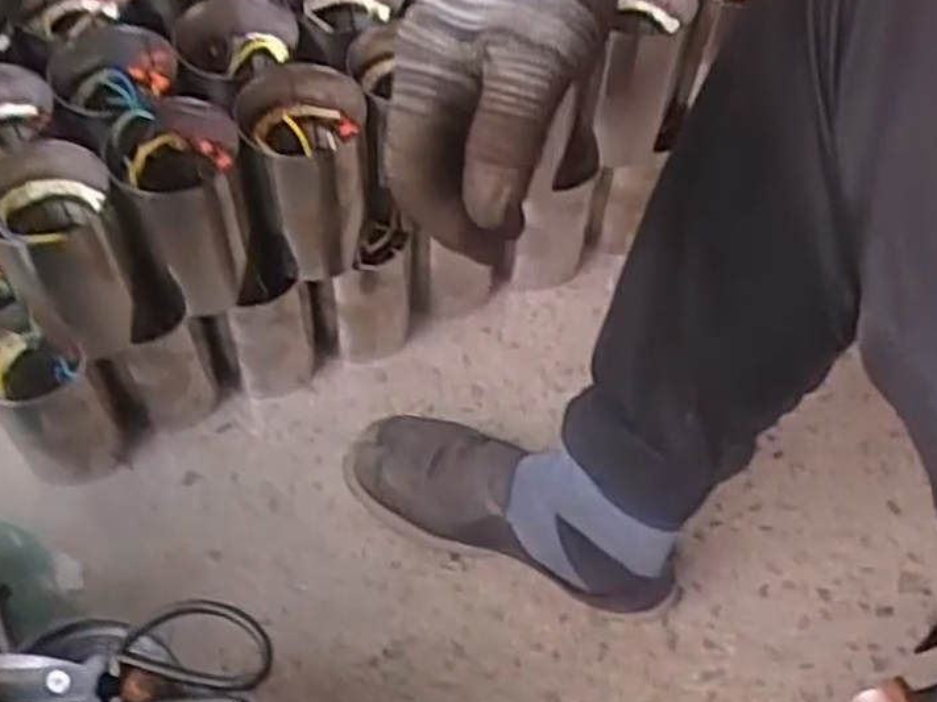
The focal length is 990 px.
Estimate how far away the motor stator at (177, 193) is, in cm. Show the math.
Opposite edges: (156, 104), (230, 309)
Actual span: about 16.3 cm
Apparent span = sqrt((230 - 156)^2 + (309 - 104)^2) = 218 px
Depth = focal length * actual span / apparent span = 990 * 16.3 / 218 = 74.0 cm
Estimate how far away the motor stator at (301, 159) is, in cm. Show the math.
Opposite edges: (286, 64), (344, 272)
Actual span: about 16.7 cm
Apparent span = sqrt((344 - 286)^2 + (272 - 64)^2) = 216 px
Depth = focal length * actual span / apparent span = 990 * 16.7 / 216 = 76.5 cm
